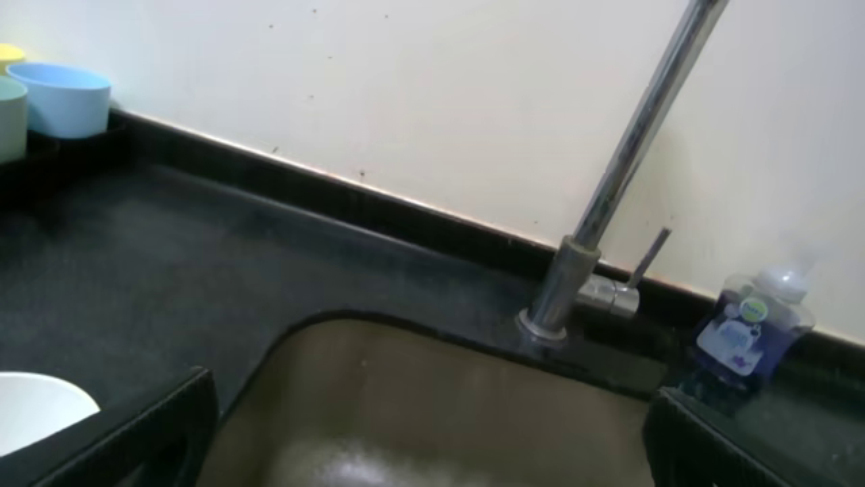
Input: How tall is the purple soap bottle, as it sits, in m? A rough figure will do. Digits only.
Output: 0.11
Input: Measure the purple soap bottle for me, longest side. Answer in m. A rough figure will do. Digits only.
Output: 0.13
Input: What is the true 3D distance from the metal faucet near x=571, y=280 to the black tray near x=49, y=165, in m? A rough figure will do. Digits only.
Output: 0.49
